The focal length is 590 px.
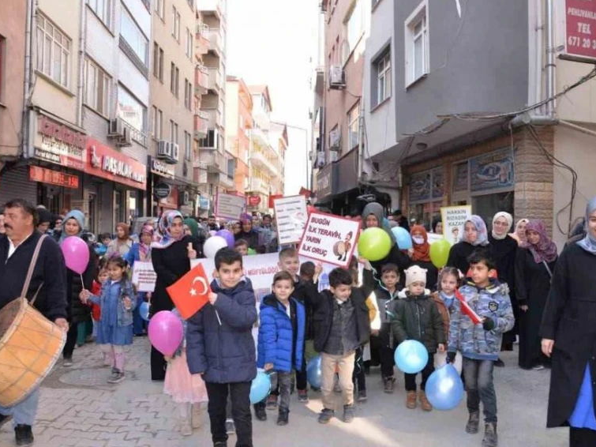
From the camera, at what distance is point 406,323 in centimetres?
601

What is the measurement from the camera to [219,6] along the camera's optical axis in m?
48.8

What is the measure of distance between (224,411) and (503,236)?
4.69 metres

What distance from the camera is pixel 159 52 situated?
102ft

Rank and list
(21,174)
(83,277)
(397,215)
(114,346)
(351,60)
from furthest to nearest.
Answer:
1. (351,60)
2. (21,174)
3. (397,215)
4. (83,277)
5. (114,346)

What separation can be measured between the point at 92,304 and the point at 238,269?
15.4 feet

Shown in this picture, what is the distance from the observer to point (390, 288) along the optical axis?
6.75m

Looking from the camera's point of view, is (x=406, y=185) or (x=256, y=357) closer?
(x=256, y=357)

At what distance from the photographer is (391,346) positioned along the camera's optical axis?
6.53 metres

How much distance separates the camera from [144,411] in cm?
572

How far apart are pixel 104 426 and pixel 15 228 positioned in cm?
190

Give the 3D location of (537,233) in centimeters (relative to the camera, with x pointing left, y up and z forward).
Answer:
(-298, -12, 737)

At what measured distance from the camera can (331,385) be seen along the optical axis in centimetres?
551

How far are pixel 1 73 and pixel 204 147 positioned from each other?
29.8 metres

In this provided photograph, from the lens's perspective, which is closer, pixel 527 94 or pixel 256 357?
pixel 256 357

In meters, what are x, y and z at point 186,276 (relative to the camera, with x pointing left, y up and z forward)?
(0.77, -0.37, 4.07)

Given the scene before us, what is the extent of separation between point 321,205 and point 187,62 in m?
12.4

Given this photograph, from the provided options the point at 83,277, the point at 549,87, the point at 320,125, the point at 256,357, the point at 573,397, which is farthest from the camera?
the point at 320,125

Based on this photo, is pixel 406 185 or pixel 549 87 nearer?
pixel 549 87

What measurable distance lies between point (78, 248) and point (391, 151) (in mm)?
10816

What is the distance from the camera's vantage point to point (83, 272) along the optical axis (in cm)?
783

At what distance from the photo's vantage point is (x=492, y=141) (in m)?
12.3

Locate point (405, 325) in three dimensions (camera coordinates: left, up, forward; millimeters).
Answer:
(-1092, -1040, 6019)
